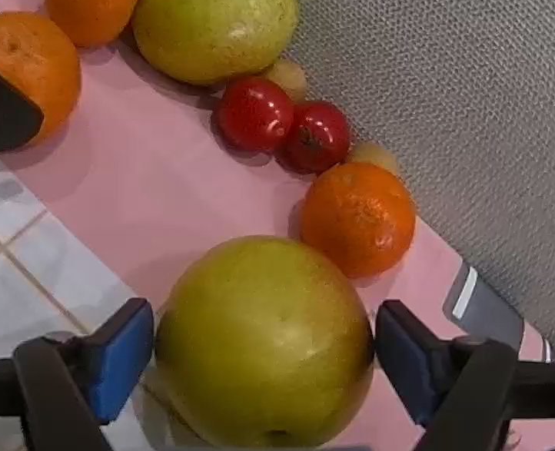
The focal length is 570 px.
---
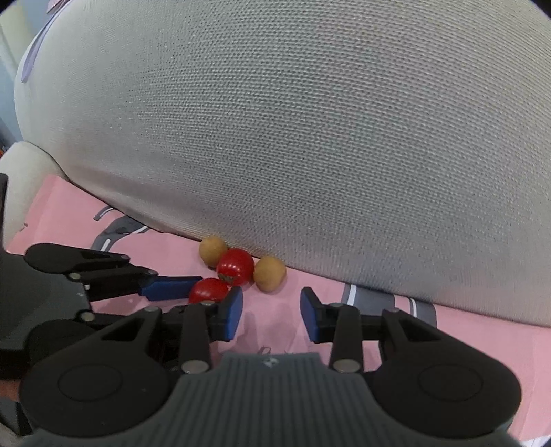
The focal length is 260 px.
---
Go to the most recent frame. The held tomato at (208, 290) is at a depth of 17.1 cm.
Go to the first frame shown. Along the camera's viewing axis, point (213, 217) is 20.3 cm out.
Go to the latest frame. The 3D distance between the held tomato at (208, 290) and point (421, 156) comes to 15.6 cm.
